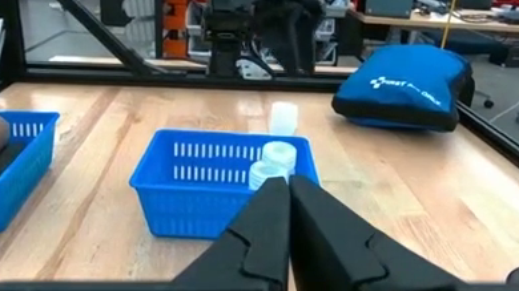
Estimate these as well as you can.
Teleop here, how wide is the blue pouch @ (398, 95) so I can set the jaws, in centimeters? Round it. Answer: 16
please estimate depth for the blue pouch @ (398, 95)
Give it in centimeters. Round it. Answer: 57
